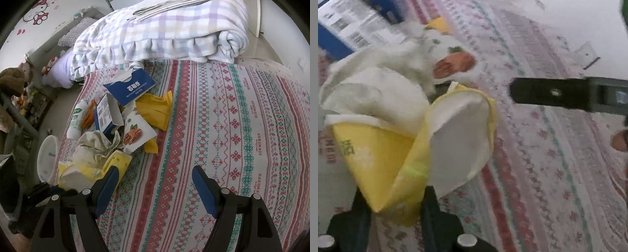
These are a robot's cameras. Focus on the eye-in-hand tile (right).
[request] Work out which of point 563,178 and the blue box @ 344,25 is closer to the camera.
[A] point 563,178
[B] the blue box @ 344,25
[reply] B
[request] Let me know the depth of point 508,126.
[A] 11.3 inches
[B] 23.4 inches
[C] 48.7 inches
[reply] A
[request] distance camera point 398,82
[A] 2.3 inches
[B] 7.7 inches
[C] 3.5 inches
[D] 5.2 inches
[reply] D
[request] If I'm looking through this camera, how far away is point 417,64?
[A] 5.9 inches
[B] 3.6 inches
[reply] A
